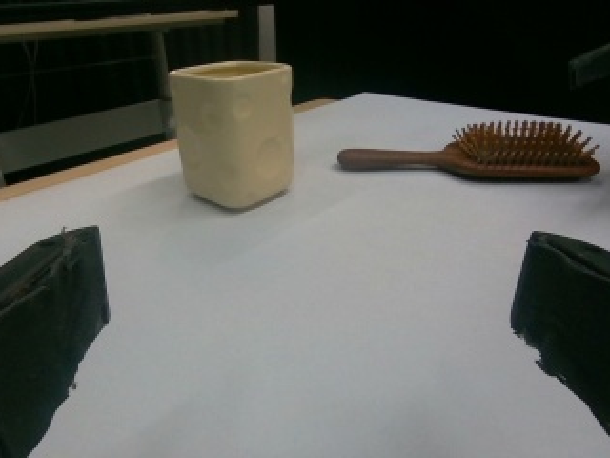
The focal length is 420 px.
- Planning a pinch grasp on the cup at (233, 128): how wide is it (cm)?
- 9.9 cm
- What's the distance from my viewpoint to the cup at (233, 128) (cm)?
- 31.5 cm
